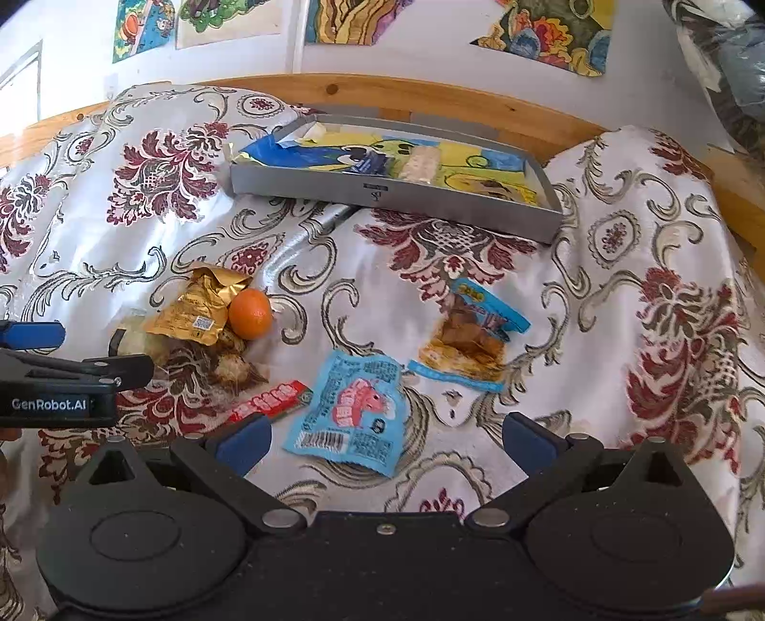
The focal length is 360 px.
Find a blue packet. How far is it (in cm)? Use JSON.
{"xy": [354, 419], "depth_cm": 20.5}
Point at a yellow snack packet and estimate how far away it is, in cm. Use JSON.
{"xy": [197, 315], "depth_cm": 23.9}
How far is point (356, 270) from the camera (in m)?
0.299
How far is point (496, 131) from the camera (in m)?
0.477
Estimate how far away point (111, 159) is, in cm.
29.7
